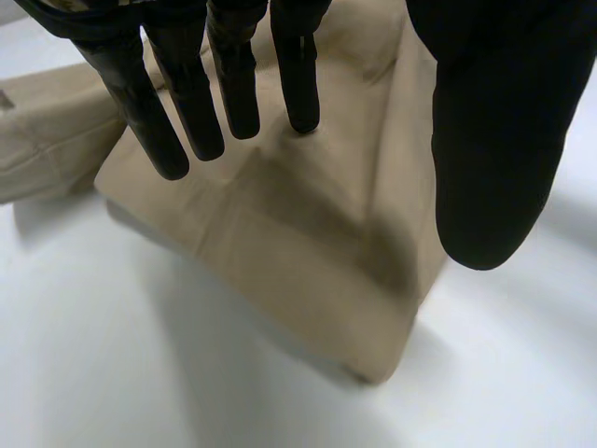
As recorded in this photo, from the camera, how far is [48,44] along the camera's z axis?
513 mm

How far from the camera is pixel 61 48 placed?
1.611ft
